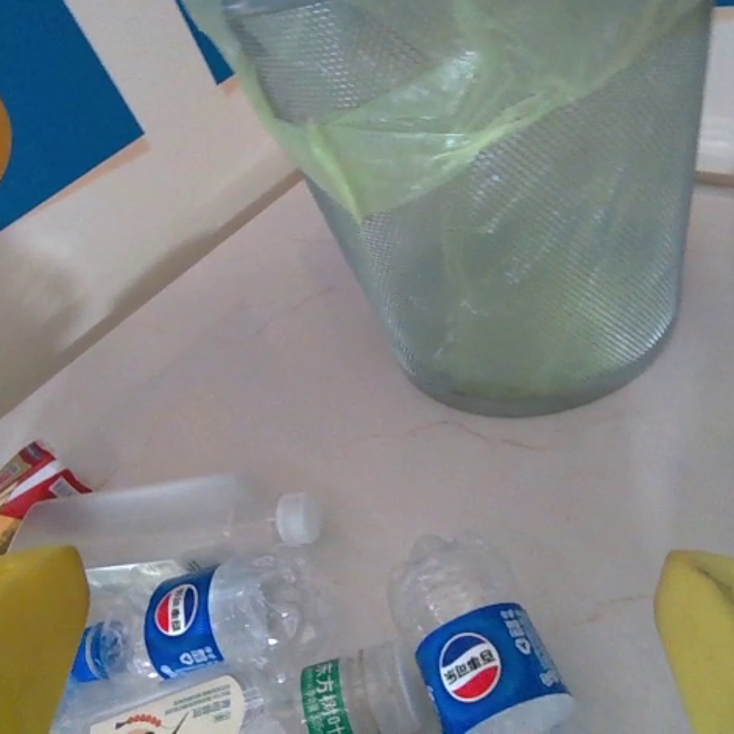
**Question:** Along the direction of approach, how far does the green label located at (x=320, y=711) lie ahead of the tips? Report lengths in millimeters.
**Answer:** 103

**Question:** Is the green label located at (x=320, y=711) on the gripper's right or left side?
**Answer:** left

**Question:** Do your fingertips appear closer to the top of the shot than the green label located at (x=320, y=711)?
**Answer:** yes

